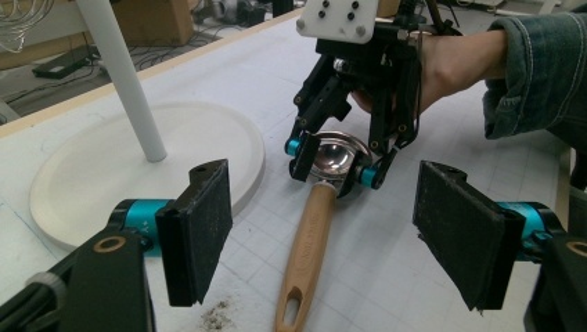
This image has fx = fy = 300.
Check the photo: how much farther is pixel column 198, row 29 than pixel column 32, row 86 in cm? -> Around 65.5 cm deeper.
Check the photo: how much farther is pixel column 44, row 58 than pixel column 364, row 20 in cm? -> Around 179.2 cm deeper.
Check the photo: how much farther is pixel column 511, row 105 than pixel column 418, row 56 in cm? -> Around 3.8 cm deeper.
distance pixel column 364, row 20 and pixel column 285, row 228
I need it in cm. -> roughly 15.9 cm
